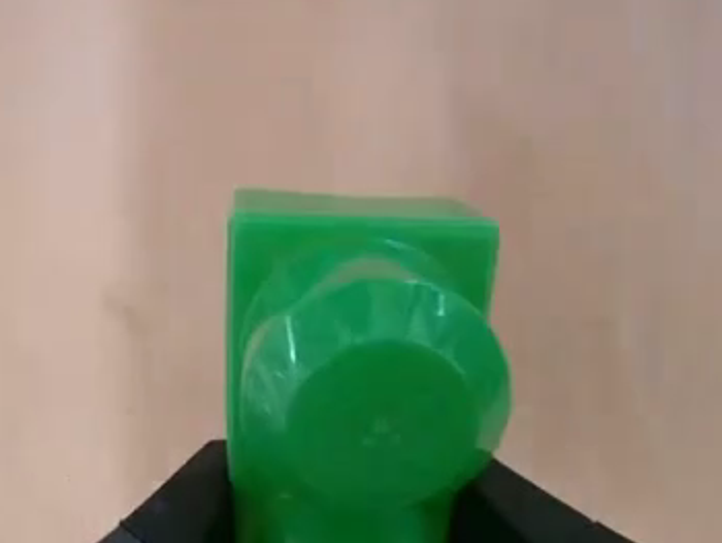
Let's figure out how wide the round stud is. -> 3.0cm
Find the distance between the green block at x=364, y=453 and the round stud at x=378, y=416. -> 0.5cm
